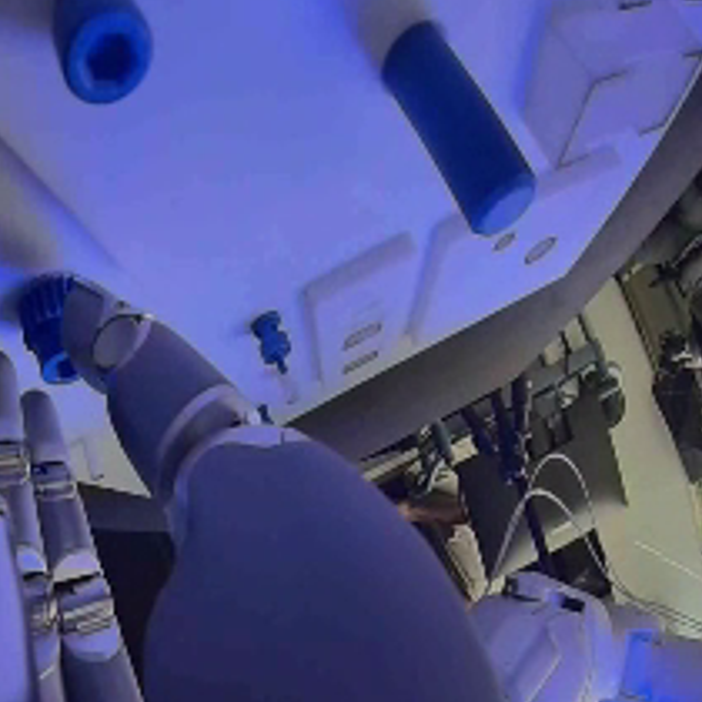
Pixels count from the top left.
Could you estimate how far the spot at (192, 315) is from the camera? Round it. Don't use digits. Seventeen centimetres.
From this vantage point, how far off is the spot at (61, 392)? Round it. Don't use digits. Fifteen centimetres.
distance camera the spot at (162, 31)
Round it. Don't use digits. Seven centimetres.
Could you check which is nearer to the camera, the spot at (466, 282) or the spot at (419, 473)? The spot at (466, 282).
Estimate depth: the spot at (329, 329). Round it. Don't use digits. Twenty-two centimetres.
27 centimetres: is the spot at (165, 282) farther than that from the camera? Nope.
